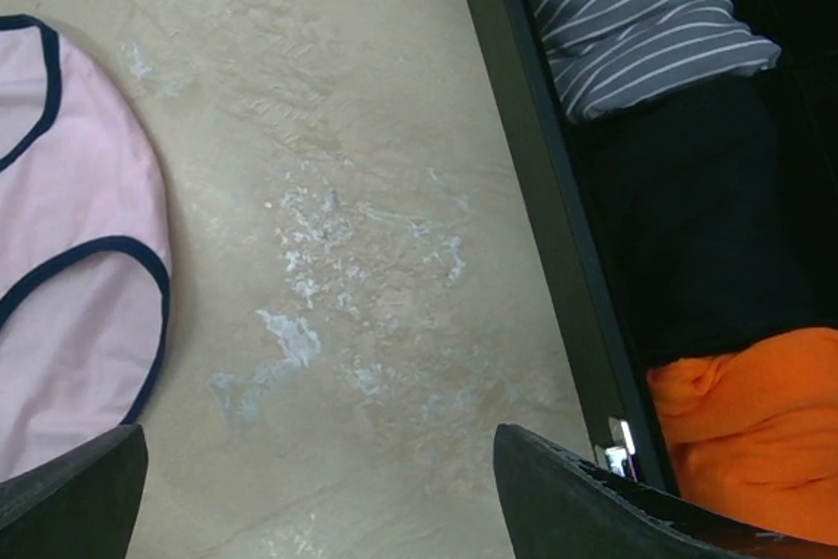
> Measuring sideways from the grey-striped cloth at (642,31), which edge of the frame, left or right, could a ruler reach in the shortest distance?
right
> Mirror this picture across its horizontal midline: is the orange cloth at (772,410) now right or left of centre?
right
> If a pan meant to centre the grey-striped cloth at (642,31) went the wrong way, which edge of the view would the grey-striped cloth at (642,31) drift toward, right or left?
right
